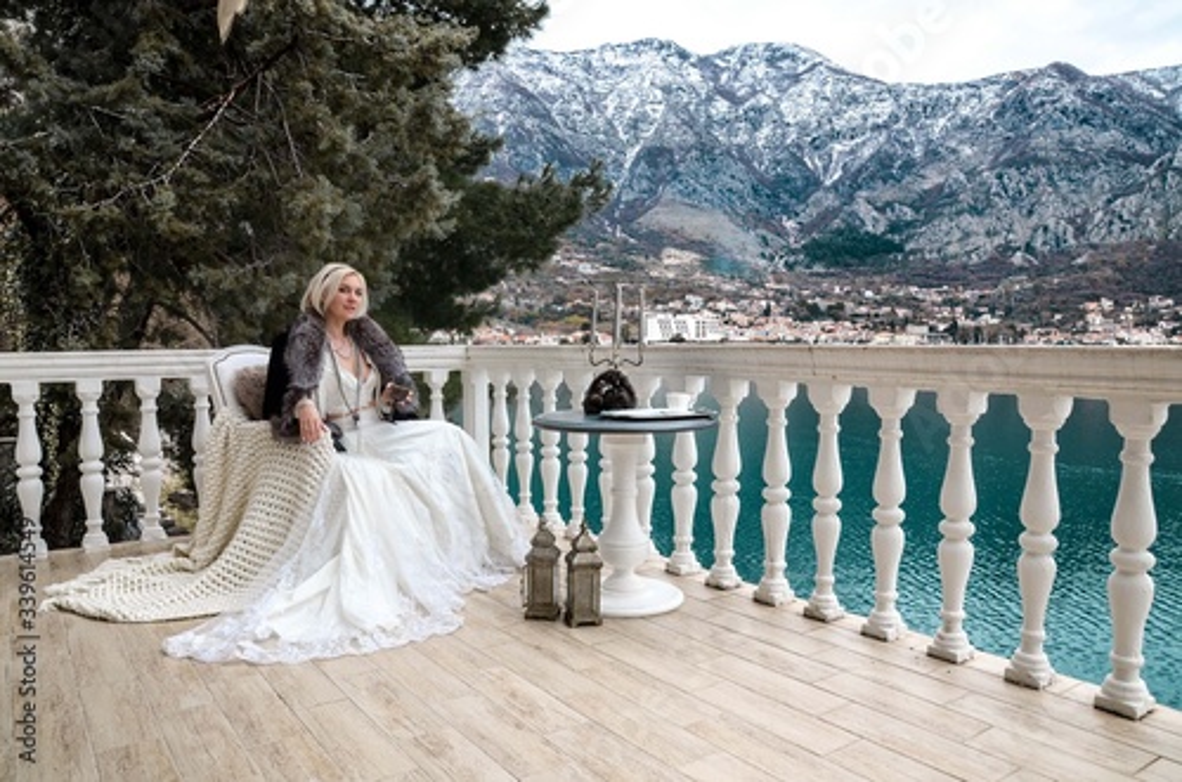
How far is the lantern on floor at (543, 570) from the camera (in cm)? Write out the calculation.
Edges: (541, 519), (541, 620)
Actual size ≈ 31.9 cm
Apparent size = 620 - 519 = 101 px
Focal length ≈ 830 px
Depth = focal length × actual size / apparent size = 830 × 31.9 / 101 = 262.1 cm
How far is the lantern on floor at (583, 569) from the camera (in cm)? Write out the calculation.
Edges: (583, 523), (583, 626)
Actual size ≈ 31.8 cm
Apparent size = 626 - 523 = 103 px
Depth = focal length × actual size / apparent size = 830 × 31.8 / 103 = 256.3 cm
